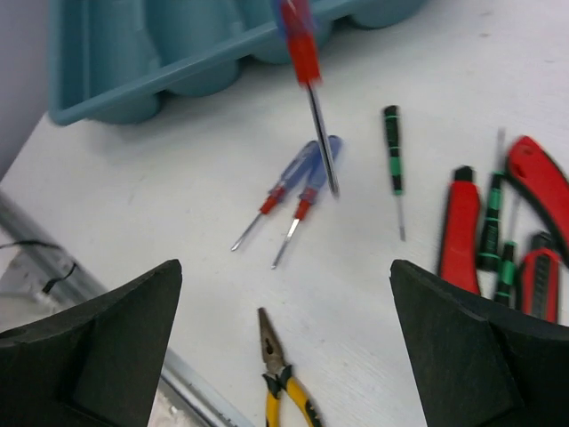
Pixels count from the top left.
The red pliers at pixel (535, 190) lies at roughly 31.1 cm from the camera.
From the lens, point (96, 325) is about 8.5 cm away.
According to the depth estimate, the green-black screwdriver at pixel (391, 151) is 37.0 cm from the camera.
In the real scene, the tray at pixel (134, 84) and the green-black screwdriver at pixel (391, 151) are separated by 29.7 cm, point to point.
